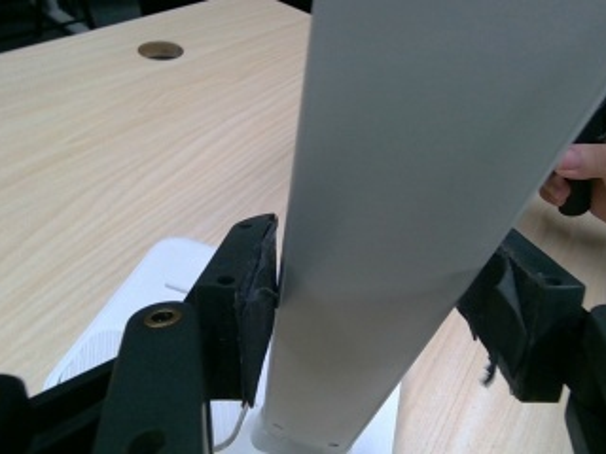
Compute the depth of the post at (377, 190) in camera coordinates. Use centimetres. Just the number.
6.8
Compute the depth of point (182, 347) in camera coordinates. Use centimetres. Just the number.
6.3
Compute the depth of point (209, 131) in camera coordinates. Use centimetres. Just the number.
38.5
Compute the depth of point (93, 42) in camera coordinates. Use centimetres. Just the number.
47.4
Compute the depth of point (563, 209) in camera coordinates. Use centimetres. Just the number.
30.4
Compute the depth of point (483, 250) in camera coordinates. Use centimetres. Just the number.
7.2
